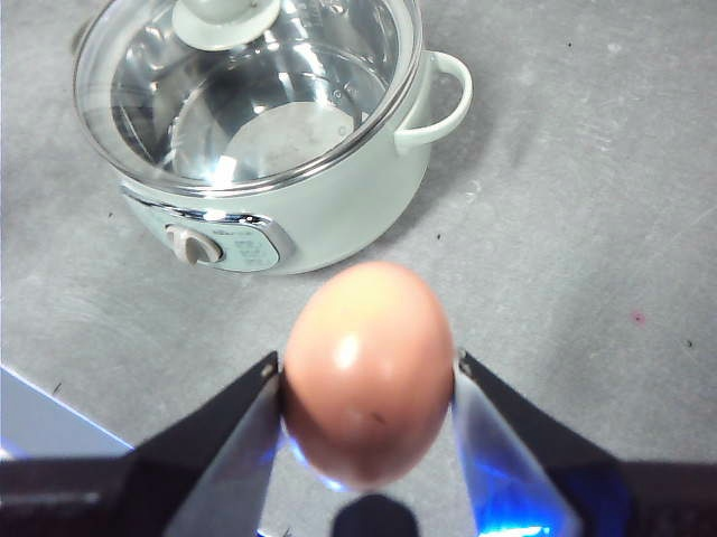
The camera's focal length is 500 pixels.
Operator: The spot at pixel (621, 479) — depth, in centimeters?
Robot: 6.0 centimeters.
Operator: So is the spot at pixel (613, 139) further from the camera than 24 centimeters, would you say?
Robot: Yes.
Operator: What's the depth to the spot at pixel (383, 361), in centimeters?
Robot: 10.7 centimeters.
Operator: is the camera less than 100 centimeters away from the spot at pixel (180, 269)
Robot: Yes.
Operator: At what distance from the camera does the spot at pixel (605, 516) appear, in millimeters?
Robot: 63 millimeters.
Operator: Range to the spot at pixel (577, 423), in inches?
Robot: 13.8 inches.
